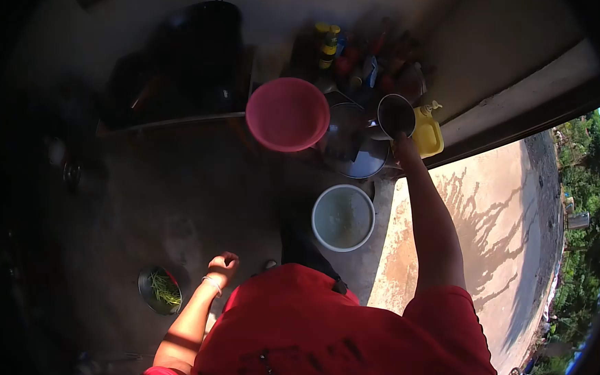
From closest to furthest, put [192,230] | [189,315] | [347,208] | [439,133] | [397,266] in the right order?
[189,315], [439,133], [347,208], [192,230], [397,266]

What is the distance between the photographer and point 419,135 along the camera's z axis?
628 millimetres

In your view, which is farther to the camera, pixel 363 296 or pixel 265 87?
pixel 363 296

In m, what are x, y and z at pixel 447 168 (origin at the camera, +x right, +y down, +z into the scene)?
(1.444, -0.183, 1.684)

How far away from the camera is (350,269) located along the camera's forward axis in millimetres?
1351

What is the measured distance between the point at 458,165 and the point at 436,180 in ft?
1.326

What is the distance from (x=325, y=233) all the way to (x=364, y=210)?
0.239 m

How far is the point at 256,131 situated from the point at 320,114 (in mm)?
224

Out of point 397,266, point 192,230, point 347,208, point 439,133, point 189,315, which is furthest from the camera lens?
point 397,266

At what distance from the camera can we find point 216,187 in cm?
142.3

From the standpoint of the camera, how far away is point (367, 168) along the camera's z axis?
0.827 metres

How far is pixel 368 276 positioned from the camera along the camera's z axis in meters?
1.360

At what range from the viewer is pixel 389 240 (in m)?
1.415

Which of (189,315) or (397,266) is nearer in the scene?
(189,315)

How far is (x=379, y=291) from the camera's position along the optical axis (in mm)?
1354

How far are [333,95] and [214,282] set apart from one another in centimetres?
76.7

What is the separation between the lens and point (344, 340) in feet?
0.590

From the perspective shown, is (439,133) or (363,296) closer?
(439,133)

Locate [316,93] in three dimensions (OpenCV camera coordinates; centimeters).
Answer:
(5.6, -32.2, 66.8)

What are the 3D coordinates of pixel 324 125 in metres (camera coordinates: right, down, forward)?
(0.085, -0.214, 0.700)

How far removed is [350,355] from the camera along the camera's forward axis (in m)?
0.162

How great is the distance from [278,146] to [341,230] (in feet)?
1.985

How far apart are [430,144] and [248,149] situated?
1.271 meters
